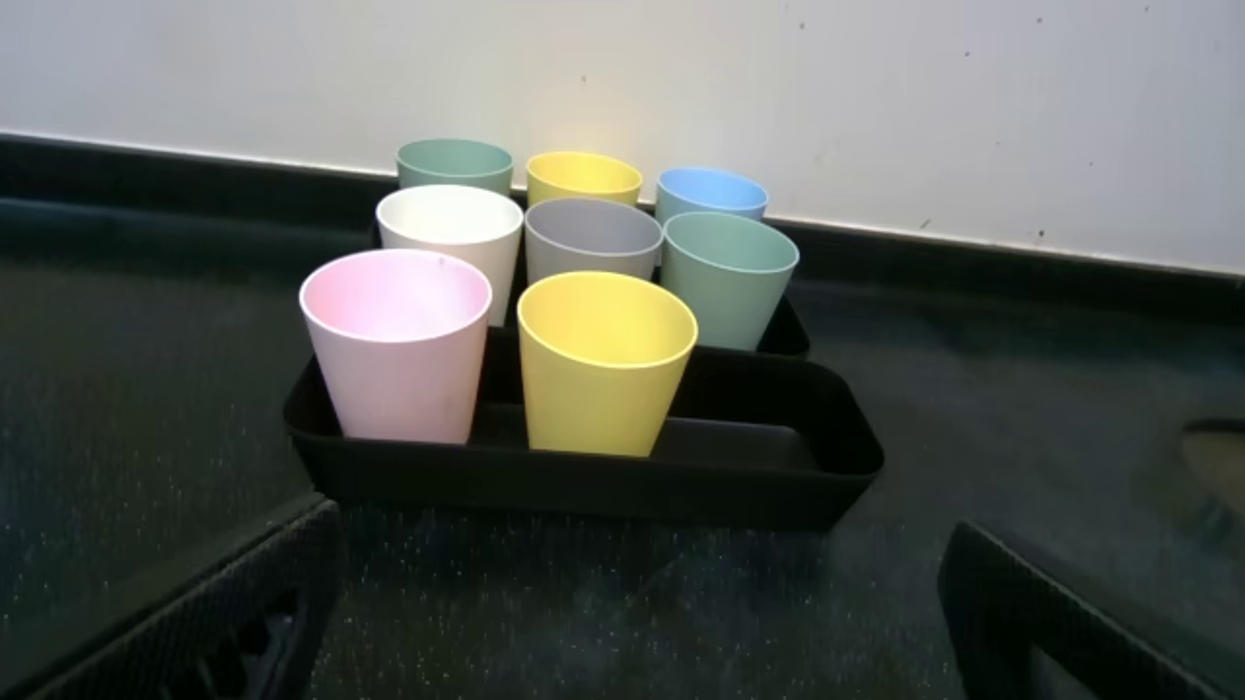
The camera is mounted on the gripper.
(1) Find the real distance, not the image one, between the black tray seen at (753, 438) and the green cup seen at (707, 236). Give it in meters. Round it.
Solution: The estimated distance from the green cup seen at (707, 236) to the black tray seen at (753, 438) is 0.13 meters.
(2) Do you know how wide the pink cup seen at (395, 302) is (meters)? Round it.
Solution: The physical width of the pink cup seen at (395, 302) comes out to 0.07 meters.
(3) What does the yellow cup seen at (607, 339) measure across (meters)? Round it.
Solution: The yellow cup seen at (607, 339) is roughly 0.07 meters across.
